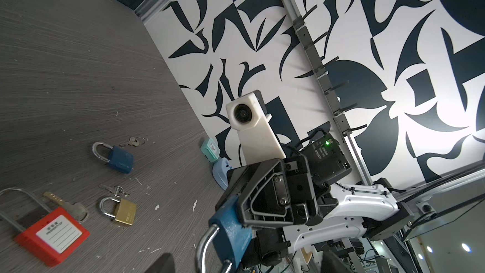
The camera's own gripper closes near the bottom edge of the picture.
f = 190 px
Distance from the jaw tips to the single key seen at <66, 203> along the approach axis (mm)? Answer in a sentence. The fingertips would draw even with the single key seen at <66, 203> after a forward move of 127 millimeters.
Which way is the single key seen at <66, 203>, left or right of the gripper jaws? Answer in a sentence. The side of the gripper that the single key seen at <66, 203> is on is the left.
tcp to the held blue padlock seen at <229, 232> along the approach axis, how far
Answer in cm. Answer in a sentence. To be level with the held blue padlock seen at <229, 232>, the gripper must still advance 3.0 centimeters.
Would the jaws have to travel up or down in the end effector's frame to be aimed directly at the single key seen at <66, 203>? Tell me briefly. You'd move down.
